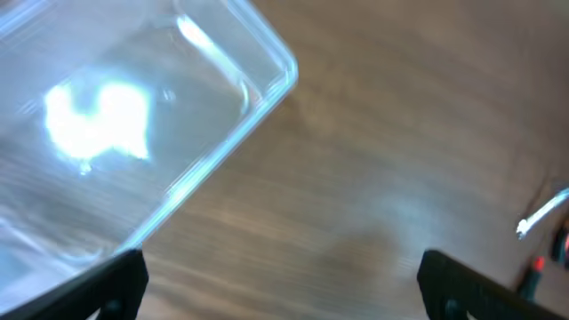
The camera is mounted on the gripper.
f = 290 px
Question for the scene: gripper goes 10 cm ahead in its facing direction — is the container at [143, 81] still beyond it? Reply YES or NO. YES
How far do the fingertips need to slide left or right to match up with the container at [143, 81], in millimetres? 162 mm to the left
